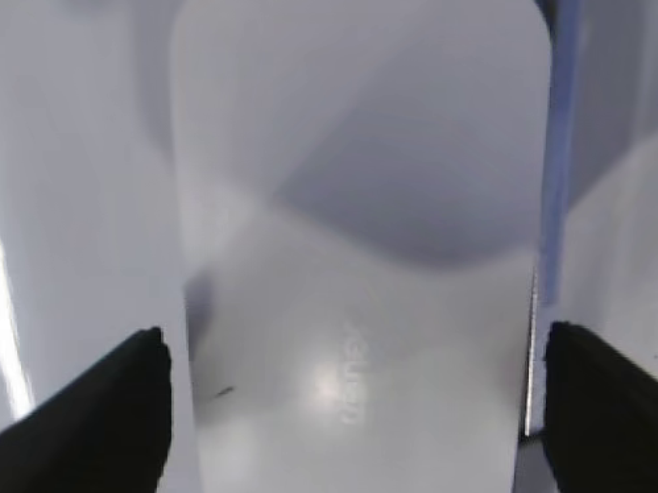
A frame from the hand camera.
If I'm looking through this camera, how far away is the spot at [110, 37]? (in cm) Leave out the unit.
13.1
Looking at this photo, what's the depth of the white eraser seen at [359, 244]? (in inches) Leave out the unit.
4.4
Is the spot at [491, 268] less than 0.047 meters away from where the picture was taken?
no
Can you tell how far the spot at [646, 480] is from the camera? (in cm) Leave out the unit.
8.1
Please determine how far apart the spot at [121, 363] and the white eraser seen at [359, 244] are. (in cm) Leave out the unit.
4.2
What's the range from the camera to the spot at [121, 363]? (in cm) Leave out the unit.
10.3
